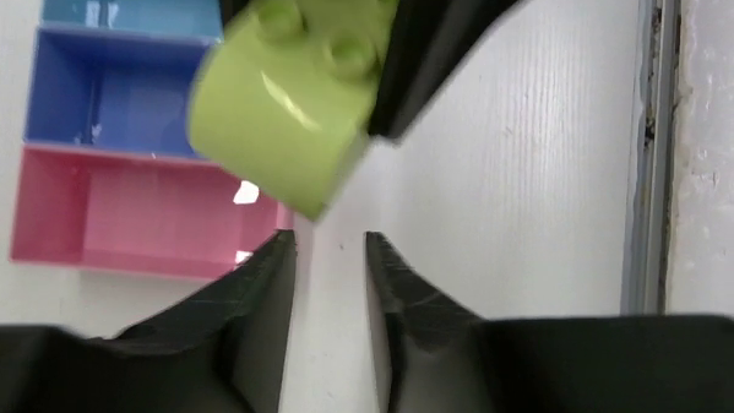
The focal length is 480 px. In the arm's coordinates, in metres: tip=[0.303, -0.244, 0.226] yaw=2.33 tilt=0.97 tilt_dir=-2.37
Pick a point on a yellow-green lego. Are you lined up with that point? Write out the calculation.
Yellow-green lego: at (283, 96)
Going straight down, the gripper lands at: (343, 232)
Error right in the image ≈ -0.004 m
Error up in the image ≈ 0.028 m
Image right, in the arm's axes = (cos(yaw), sin(yaw)) = (cos(2.33), sin(2.33)) = (-0.688, 0.725)
Image up, in the arm's axes = (-sin(yaw), cos(yaw)) = (-0.725, -0.688)
Move = error right · image right + error up · image up = -0.004 · (-0.688, 0.725) + 0.028 · (-0.725, -0.688) = (-0.018, -0.022) m
New position = tip + move = (0.303, -0.244) + (-0.018, -0.022) = (0.285, -0.266) m
Distance to move = √((-0.018)² + (-0.022)²) = 0.028 m
Lined up (within 0.02 m)? 0.028 ≥ 0.02, so no
